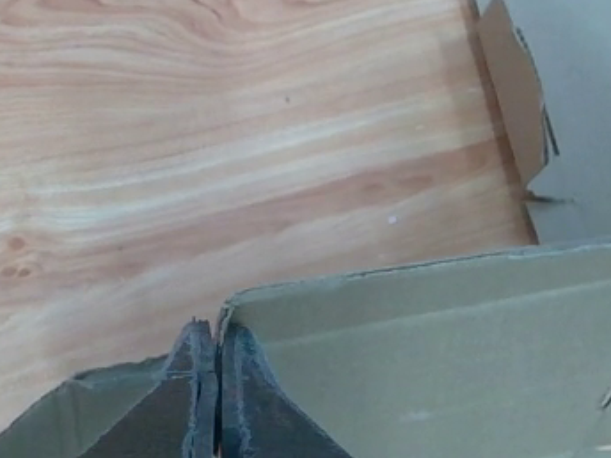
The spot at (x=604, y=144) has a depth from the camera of 13.9 inches.
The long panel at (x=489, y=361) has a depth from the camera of 7.3 inches.
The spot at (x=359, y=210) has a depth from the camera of 12.2 inches.
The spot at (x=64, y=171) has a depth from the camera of 11.1 inches.
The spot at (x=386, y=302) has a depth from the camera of 6.3 inches.
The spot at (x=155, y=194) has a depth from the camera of 11.4 inches.
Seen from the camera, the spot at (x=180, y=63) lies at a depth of 12.2 inches.
